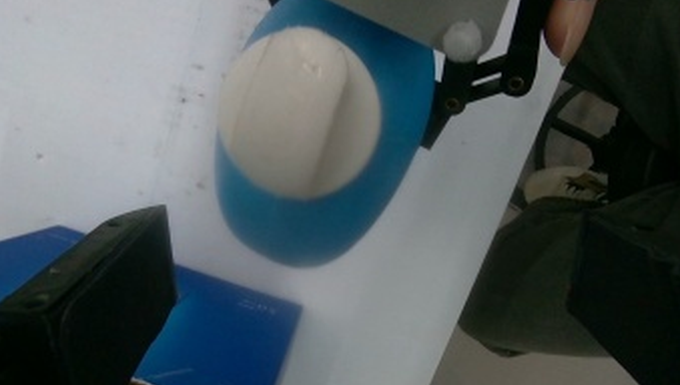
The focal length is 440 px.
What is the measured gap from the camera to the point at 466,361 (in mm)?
1074

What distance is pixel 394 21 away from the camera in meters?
0.09

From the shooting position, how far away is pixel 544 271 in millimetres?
462

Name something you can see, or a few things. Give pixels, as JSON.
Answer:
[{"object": "cap", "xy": [301, 117]}]

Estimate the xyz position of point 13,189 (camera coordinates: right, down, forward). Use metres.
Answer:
(-0.310, -0.003, 0.399)

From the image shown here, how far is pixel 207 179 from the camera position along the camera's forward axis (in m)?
0.39

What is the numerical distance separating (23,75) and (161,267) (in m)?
0.40

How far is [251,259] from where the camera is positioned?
15.56 inches

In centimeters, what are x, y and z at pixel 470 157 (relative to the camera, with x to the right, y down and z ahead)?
(11.0, -3.0, 37.2)

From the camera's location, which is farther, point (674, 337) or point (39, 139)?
point (39, 139)

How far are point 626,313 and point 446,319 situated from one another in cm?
33.1

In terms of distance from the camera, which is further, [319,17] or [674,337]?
[319,17]

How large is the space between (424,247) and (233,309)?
0.17 m

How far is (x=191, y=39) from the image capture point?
14.50 inches

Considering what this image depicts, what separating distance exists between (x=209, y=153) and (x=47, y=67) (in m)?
0.17

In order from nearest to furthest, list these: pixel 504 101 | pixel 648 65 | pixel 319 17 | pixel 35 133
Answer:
pixel 319 17 → pixel 504 101 → pixel 35 133 → pixel 648 65

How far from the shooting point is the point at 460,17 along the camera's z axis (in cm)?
9.2

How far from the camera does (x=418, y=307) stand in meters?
0.40
